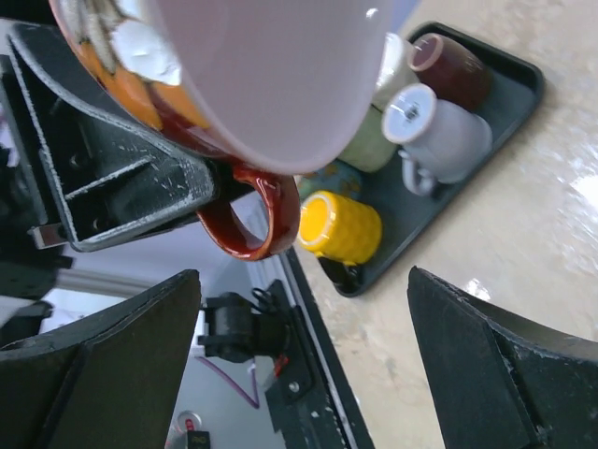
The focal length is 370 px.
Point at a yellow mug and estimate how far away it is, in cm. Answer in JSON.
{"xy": [339, 226], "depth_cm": 45.7}
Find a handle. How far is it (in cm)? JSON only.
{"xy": [420, 181], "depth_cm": 43.6}
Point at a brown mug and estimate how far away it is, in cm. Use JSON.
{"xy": [443, 65], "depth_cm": 38.7}
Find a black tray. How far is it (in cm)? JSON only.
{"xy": [405, 212], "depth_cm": 47.4}
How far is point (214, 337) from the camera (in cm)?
48.9
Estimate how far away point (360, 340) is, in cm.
48.2
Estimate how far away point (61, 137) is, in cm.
15.8
